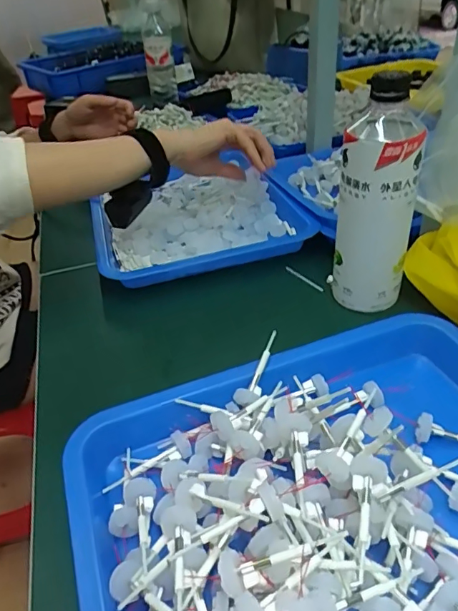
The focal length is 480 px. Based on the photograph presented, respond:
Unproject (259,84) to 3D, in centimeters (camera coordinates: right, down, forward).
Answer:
(6.8, -49.2, 106.0)

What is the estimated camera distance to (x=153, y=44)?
3.514 feet

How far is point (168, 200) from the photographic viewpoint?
694 mm

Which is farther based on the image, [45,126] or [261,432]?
[45,126]

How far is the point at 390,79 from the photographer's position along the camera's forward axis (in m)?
0.379

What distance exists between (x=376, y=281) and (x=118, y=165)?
292 mm

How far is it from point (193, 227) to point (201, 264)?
0.103m

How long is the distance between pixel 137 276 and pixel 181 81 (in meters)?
0.872

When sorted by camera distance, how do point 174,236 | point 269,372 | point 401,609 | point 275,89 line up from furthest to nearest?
1. point 275,89
2. point 174,236
3. point 269,372
4. point 401,609

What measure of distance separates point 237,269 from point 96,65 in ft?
3.324

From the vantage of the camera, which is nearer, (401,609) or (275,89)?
(401,609)

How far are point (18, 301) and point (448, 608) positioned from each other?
801mm

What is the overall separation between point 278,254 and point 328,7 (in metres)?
0.378

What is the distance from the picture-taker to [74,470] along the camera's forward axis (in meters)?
0.333

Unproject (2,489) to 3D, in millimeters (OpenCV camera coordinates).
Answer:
(-592, 482, 1250)

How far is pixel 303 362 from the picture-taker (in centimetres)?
39.9

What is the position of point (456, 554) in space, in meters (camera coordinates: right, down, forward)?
(0.131, 0.144, 0.279)

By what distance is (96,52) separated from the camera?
142.6 cm

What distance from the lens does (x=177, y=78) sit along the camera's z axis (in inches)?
46.98

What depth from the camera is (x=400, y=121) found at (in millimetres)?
413

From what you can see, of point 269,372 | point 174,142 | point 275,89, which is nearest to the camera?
point 269,372

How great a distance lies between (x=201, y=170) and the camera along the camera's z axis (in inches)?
23.04

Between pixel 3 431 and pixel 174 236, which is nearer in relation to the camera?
pixel 174 236
